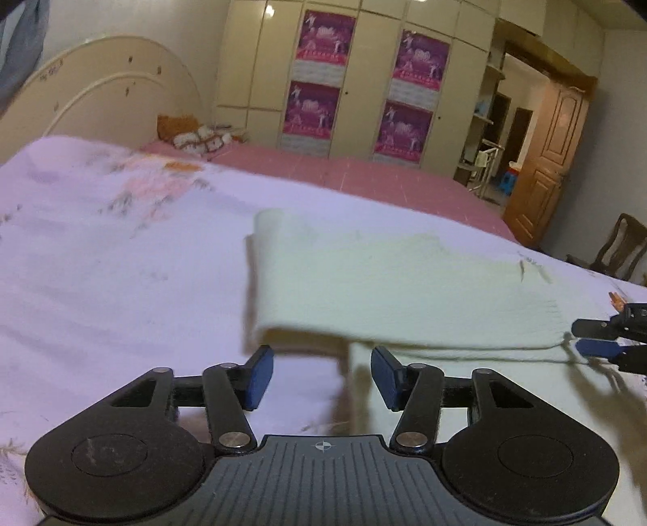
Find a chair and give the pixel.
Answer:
(618, 247)

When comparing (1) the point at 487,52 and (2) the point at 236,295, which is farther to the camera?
(1) the point at 487,52

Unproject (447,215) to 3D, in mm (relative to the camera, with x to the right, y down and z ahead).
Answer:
(567, -292, 1276)

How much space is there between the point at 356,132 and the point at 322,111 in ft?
1.083

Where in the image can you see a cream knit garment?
[404,291]

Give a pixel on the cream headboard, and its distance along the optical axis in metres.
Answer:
[113, 93], 0.907 metres

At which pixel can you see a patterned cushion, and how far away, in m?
(189,135), 1.443 m

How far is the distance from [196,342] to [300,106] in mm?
2470

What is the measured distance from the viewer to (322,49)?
1863 mm

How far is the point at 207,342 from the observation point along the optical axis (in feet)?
0.506

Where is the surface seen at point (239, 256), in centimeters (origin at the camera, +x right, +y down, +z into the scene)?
(-6.4, -1.7, 22.5)

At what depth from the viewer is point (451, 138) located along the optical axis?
225.2 centimetres

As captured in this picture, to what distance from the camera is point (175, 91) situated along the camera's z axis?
1408mm

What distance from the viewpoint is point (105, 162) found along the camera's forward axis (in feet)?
0.982

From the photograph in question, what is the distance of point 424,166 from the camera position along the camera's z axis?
242.3cm

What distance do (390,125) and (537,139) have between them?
6.452 feet

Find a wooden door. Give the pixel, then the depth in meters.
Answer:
(554, 161), 2.249 meters

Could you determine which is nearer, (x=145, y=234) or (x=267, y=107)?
(x=145, y=234)

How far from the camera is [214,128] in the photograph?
84.65 inches

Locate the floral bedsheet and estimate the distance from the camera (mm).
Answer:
(101, 251), 191 mm

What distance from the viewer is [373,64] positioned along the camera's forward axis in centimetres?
192.7

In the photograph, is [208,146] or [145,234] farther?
[208,146]

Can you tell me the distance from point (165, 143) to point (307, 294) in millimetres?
1629
